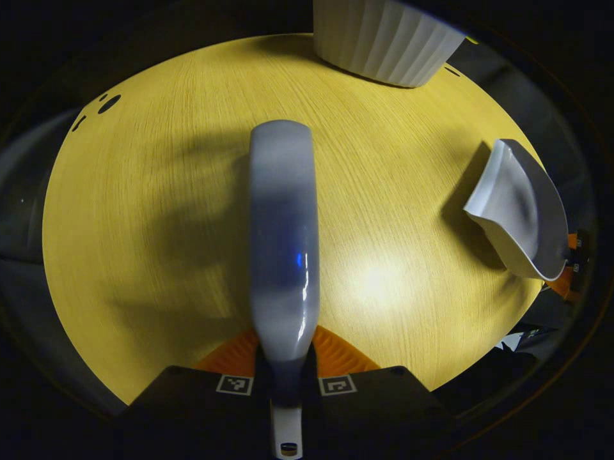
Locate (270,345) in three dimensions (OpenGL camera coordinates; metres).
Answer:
(-0.019, -0.074, -0.097)

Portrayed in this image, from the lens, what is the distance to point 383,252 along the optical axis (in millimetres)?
164

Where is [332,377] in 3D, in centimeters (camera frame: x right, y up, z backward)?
(1.4, -7.9, -7.3)

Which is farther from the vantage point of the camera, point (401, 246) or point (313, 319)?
point (401, 246)

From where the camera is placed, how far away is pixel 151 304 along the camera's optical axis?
0.13 metres

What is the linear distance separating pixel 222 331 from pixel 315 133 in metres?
0.21

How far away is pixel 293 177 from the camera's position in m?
0.12

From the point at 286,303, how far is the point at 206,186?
0.12 metres

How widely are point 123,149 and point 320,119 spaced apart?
226mm

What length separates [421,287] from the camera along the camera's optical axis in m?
0.16

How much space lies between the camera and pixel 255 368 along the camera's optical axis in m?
0.08

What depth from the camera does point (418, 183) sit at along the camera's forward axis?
17.6cm

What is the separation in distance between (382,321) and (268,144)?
18.3 centimetres

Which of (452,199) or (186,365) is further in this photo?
(452,199)

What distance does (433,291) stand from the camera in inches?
6.51

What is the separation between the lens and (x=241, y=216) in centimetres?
15.4

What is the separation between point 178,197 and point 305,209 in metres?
0.12

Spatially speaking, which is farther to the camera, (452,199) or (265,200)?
(452,199)

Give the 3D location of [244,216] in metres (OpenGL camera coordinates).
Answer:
(-0.048, 0.012, -0.154)

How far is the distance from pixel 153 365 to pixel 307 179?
0.838ft

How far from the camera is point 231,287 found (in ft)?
0.48
